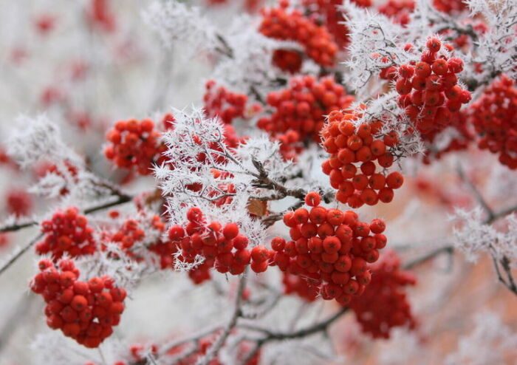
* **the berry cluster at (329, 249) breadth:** 4.9 centimeters.
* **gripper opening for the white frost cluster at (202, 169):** 6.0 centimeters.
